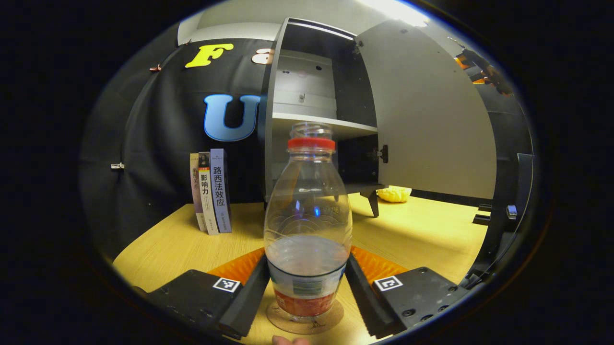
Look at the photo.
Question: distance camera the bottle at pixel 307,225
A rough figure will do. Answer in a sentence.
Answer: Along the camera's viewing axis, the bottle at pixel 307,225 is 0.08 m out.

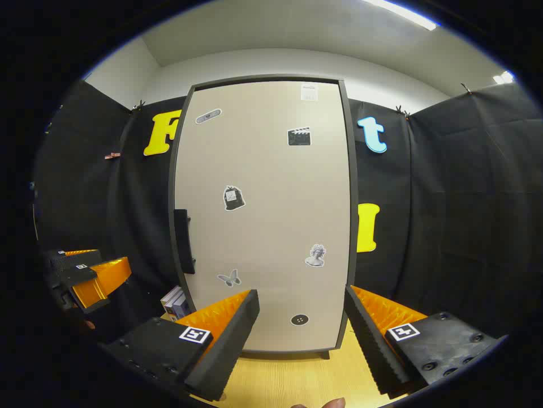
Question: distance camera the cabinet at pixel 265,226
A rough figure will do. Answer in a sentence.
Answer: Along the camera's viewing axis, the cabinet at pixel 265,226 is 0.32 m out.

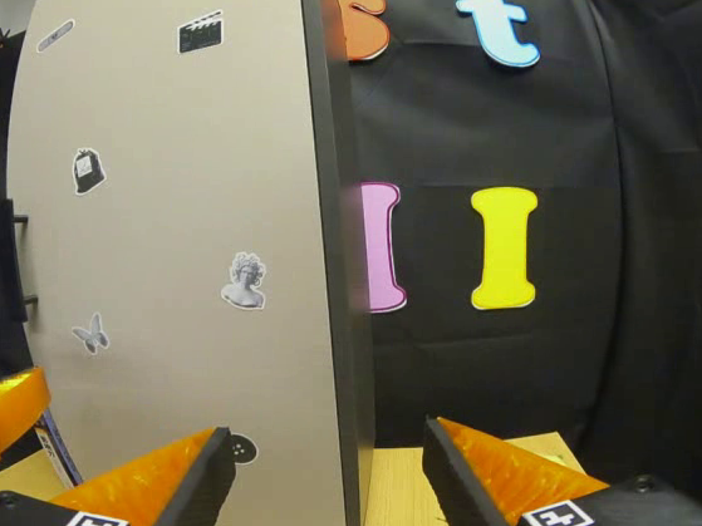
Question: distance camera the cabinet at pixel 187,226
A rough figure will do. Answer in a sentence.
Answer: Along the camera's viewing axis, the cabinet at pixel 187,226 is 0.31 m out.

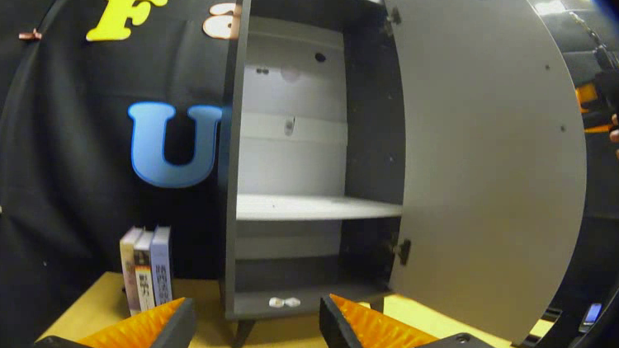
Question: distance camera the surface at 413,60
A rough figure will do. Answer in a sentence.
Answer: Along the camera's viewing axis, the surface at 413,60 is 0.49 m out.

